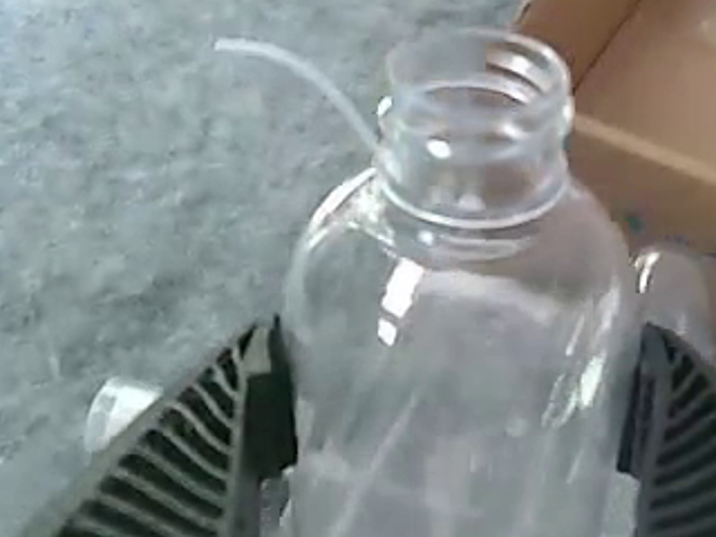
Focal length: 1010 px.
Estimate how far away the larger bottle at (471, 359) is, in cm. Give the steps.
True span ≈ 4.3 cm
Edges: (294, 359), (632, 359)
Span in pixels = 632 − 294 = 338 px
Distance from the camera = focal length × true span ÷ span in pixels = 1010 × 4.3 ÷ 338 = 12.8 cm
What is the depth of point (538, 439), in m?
0.126
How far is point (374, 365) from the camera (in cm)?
12.1
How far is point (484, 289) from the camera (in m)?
0.118
